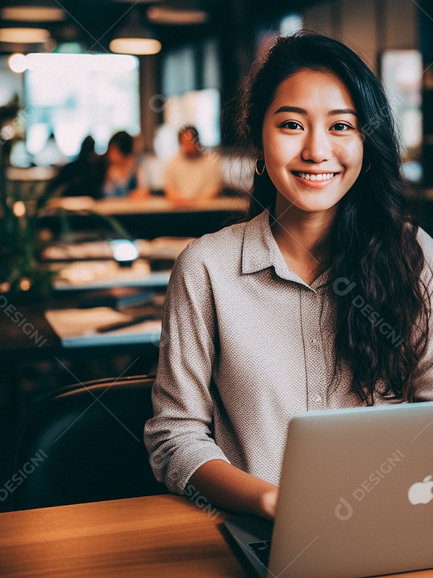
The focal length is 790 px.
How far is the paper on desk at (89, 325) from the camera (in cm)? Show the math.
Edge pixels: (51, 327), (161, 323)
True span ≈ 35.8 cm
Span in the image = √((161 - 51)² + (327 - 323)²) = 110 px
Depth = focal length × true span / span in the image = 790 × 35.8 / 110 = 257.1 cm
